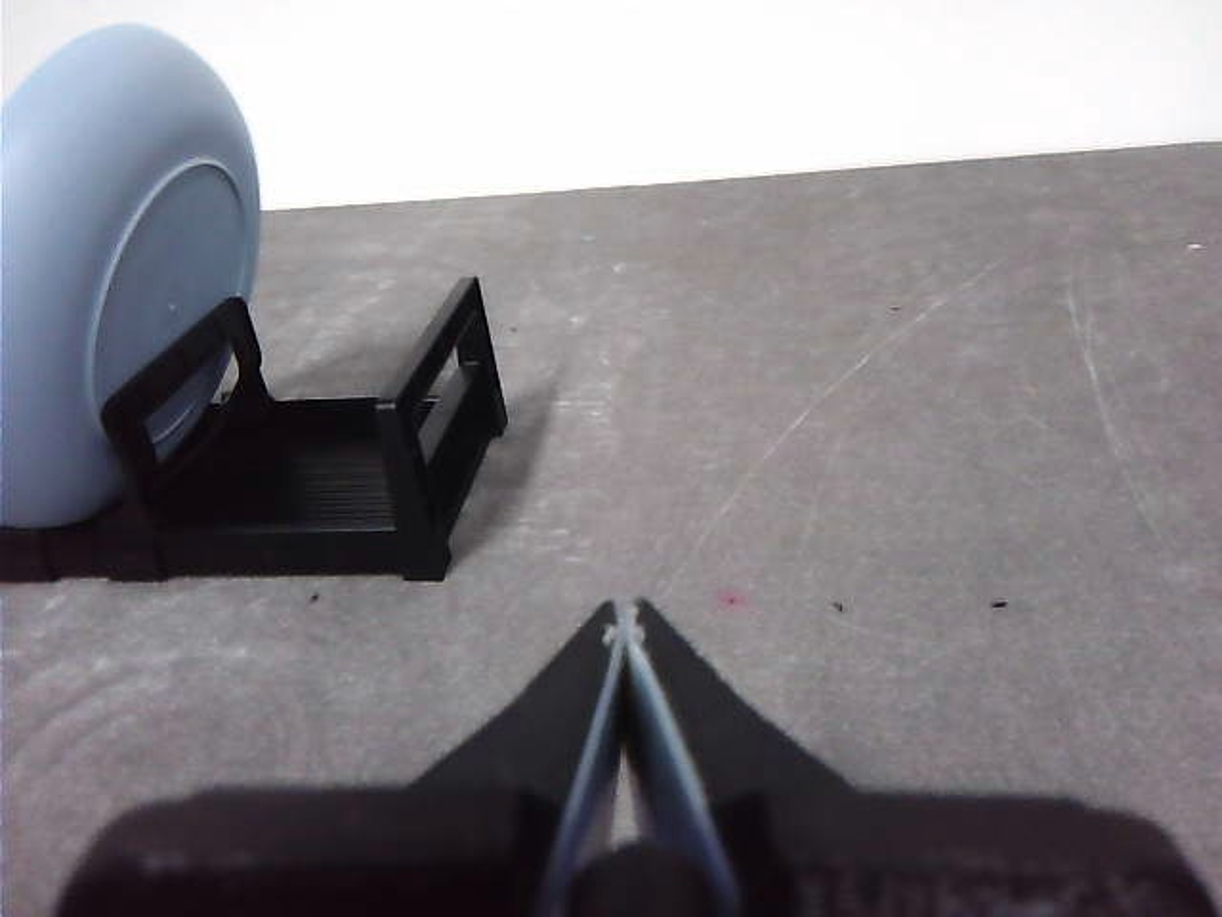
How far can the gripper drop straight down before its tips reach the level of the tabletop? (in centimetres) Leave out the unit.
12.1
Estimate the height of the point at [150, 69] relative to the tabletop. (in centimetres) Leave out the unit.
18.0
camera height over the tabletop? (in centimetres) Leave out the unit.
21.5
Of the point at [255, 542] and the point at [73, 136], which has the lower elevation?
point at [255, 542]
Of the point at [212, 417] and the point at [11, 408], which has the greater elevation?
point at [11, 408]
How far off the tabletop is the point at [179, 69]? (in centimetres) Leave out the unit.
17.7
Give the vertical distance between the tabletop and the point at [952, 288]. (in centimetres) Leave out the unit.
0.0
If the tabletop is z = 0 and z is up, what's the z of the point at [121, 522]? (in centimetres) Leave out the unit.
2.7
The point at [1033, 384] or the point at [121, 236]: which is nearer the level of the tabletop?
point at [1033, 384]
